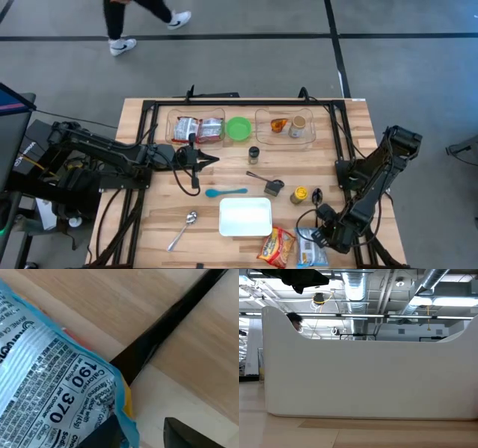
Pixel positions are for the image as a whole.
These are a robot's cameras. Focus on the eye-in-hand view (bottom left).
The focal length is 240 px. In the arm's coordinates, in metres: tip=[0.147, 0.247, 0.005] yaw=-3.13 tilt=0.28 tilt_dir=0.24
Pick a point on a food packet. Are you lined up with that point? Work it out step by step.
Food packet: at (10, 392)
Spot straight below the gripper: (143, 425)
Offset right in the image ≈ -0.046 m
Offset up in the image ≈ 0.024 m
Image right, in the arm's axes = (cos(yaw), sin(yaw)) = (cos(-3.13), sin(-3.13)) = (-1.000, -0.012)
Image up, in the arm's axes = (-sin(yaw), cos(yaw)) = (0.012, -1.000)
Move = offset right × image right + offset up × image up = -0.046 × (-1.000, -0.012) + 0.024 × (0.012, -1.000) = (0.046, -0.023) m
Goal = tip + move = (0.147, 0.247) + (0.046, -0.023) = (0.193, 0.224) m
Length of the move = √(0.046² + (-0.023)²) = 0.051 m
Lined up (within 0.02 m)? 0.051 ≥ 0.02, so no
